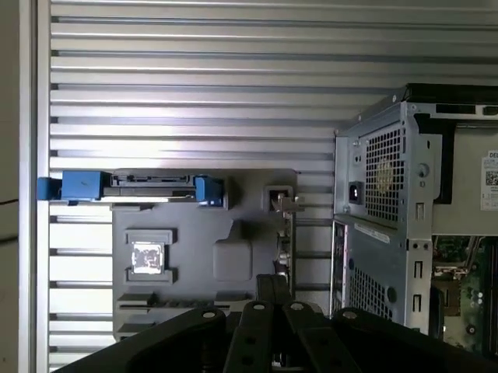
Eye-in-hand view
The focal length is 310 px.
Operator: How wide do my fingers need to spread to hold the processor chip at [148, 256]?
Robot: Approximately 3.4 cm
